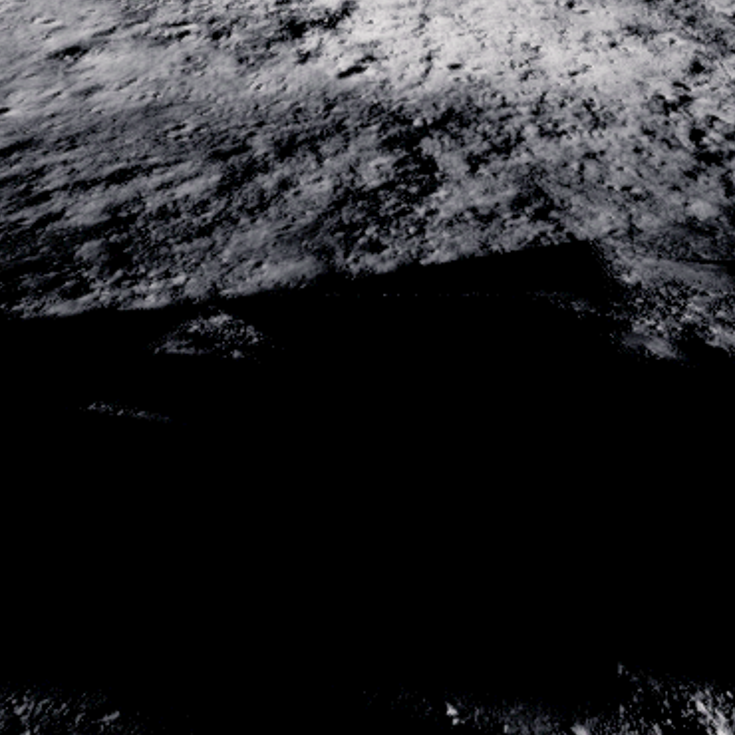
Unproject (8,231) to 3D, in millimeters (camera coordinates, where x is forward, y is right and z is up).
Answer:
(9631, -5552, 2058)

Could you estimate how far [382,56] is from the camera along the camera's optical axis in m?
20.4

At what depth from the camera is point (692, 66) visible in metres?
24.5

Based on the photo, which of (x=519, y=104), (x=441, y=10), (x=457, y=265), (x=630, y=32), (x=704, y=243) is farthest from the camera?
(x=630, y=32)

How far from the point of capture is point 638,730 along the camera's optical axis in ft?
5.78

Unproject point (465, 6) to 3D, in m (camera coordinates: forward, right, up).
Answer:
(27.33, 3.74, 14.18)

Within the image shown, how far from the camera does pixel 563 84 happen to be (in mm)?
20288

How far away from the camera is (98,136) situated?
1342 cm

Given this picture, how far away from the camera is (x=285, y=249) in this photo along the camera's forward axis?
9207 millimetres

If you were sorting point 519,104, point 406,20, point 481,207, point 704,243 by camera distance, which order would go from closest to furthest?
point 704,243, point 481,207, point 519,104, point 406,20

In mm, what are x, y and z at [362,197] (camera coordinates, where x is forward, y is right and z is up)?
(11525, -148, 2911)

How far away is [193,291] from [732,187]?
10668 mm

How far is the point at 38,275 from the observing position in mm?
7928

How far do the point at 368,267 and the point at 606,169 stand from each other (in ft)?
23.7

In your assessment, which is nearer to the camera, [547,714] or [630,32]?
[547,714]

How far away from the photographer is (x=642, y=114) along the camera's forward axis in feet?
58.8

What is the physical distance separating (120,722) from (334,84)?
18.3m

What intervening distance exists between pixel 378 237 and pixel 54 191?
5.79 m

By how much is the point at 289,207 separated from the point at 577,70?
15.2m

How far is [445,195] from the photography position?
11783 mm

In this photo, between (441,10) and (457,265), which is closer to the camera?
(457,265)

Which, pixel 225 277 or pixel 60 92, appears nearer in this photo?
pixel 225 277

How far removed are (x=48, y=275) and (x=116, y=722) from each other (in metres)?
7.57
